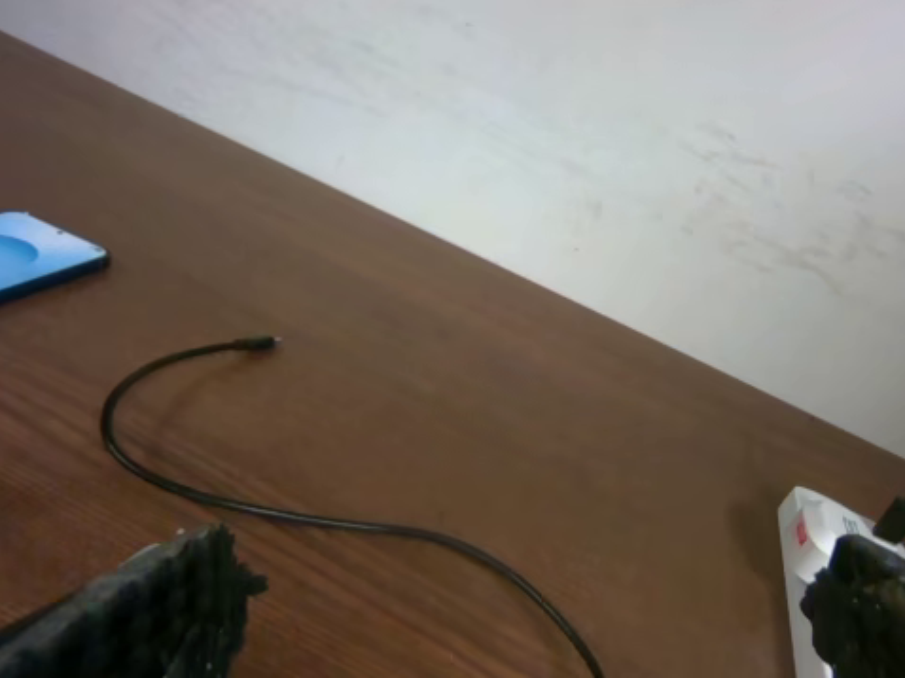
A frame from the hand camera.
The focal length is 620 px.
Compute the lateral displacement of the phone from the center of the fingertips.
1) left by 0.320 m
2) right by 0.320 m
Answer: 1
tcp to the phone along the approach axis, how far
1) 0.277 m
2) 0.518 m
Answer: 1
